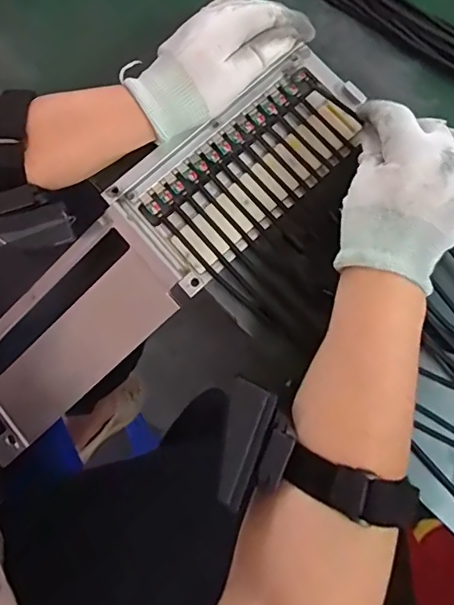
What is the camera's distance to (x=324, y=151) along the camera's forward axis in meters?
0.377

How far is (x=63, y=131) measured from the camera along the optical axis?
316mm

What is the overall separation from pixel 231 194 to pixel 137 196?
7.0 cm

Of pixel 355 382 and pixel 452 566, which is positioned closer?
pixel 355 382

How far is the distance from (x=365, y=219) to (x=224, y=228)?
105 mm

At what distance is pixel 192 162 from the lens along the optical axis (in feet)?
1.194

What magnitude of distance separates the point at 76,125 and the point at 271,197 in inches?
5.96

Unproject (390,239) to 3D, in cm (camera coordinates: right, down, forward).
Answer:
(9.5, -4.1, 30.0)

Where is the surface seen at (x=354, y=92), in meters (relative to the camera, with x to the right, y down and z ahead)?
(0.100, -0.166, 0.370)

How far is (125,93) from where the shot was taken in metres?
0.324

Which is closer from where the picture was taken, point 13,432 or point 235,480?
point 235,480

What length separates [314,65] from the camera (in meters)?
0.374

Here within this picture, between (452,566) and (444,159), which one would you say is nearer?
(444,159)

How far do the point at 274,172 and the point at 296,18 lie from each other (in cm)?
11.3

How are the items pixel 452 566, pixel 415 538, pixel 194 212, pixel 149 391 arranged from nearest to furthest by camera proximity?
pixel 194 212
pixel 452 566
pixel 415 538
pixel 149 391

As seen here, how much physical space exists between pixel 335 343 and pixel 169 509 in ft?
0.804

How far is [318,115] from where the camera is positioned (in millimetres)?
372

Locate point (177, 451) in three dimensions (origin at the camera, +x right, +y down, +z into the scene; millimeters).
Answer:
(-48, 128, 503)

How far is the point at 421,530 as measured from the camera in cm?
81.8

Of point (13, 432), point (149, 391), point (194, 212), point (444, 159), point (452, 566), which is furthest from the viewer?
point (149, 391)

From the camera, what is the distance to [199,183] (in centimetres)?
37.0

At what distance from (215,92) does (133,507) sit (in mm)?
373

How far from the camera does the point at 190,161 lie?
363mm
